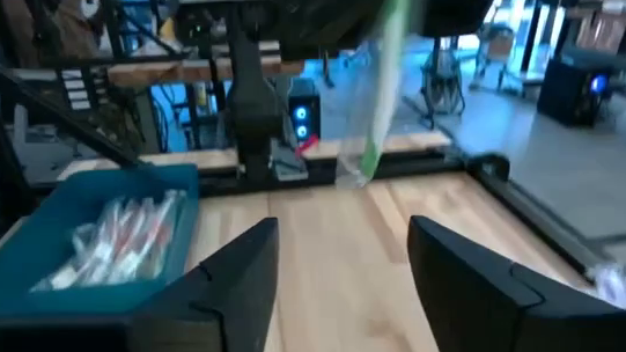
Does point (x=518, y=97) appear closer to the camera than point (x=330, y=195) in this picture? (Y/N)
N
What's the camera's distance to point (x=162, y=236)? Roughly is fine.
~45 cm
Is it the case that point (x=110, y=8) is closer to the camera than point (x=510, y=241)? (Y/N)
N
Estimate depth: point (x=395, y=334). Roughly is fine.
~37 cm
